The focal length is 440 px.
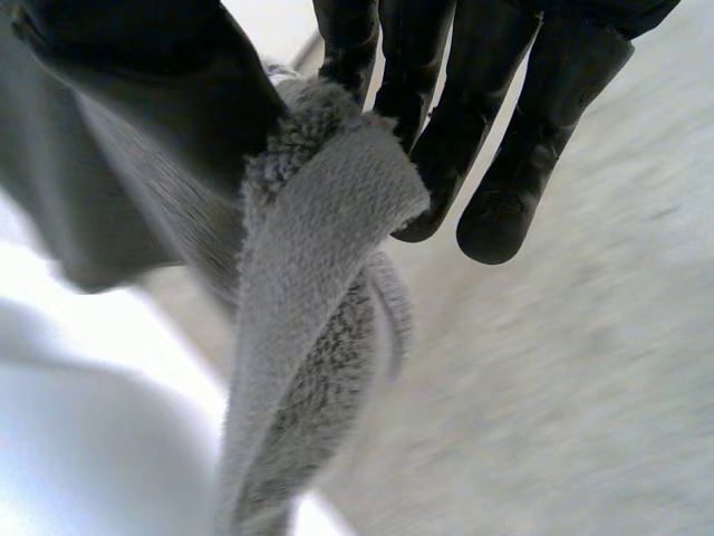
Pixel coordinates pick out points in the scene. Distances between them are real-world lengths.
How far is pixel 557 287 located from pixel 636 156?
208 mm

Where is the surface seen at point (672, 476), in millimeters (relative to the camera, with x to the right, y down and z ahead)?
(334, 222, 456)

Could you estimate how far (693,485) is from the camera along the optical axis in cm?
44.7

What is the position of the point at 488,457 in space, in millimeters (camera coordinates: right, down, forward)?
(166, 237, 537)

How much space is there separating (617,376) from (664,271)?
0.14m

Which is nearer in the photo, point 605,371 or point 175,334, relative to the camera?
point 605,371

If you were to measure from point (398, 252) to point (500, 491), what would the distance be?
13.82 inches

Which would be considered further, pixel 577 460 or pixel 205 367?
pixel 205 367

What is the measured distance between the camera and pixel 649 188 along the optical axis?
56.3cm

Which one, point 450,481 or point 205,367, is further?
point 205,367

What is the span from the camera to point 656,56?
61.7 centimetres

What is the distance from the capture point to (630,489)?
46.7 centimetres

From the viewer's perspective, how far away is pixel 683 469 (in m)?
0.45

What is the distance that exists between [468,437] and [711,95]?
544 mm

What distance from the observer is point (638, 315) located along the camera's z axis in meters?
0.52

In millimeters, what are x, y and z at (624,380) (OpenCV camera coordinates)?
(313, 134, 503)

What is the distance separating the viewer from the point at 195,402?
25.79 inches

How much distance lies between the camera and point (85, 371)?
0.57m

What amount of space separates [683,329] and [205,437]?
605mm

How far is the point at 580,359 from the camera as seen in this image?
1.738 feet

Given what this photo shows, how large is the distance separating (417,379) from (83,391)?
1.405 ft
